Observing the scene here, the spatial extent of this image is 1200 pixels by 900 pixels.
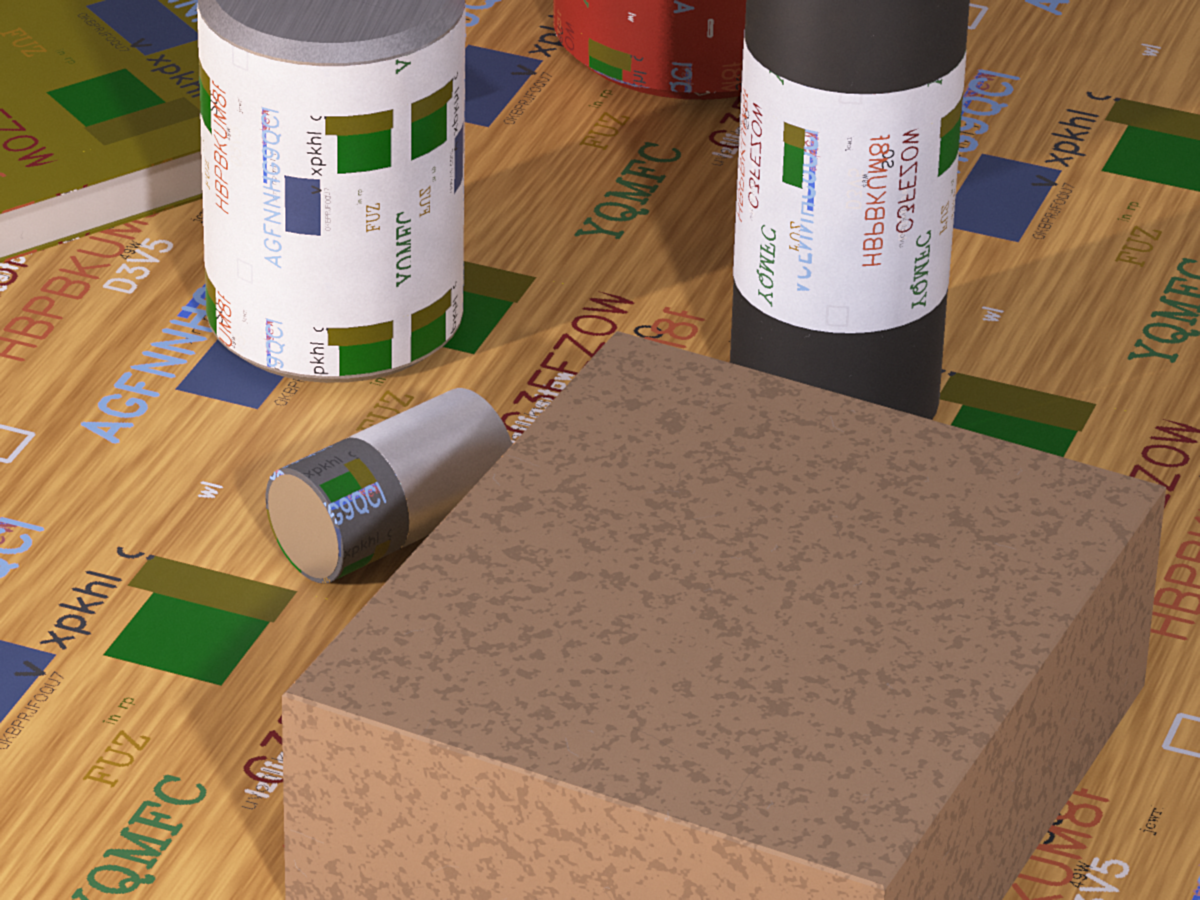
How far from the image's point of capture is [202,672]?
1224 mm

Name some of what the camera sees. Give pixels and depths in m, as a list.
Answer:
- can (333, 181): 1.296 m
- battery (383, 484): 1.247 m

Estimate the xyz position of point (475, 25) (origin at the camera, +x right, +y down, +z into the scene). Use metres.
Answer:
(-0.040, -0.136, 1.513)

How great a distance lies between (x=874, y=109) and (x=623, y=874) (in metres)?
0.257

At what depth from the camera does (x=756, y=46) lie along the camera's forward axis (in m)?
1.262

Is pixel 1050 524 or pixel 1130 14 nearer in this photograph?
pixel 1050 524

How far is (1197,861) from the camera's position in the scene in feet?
3.836

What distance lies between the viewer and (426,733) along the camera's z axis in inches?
43.30

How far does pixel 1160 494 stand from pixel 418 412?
20.7 centimetres

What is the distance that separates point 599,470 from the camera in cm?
119.1

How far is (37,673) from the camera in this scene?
4.009ft

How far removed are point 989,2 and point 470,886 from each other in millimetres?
511

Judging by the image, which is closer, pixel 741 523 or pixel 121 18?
pixel 741 523

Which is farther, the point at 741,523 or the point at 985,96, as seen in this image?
the point at 985,96

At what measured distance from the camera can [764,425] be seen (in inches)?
47.64

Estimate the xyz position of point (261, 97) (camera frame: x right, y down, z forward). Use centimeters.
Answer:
(-9.2, -9.6, 128.7)

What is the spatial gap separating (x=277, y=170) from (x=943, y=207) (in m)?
0.183

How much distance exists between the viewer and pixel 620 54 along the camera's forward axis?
4.817 feet
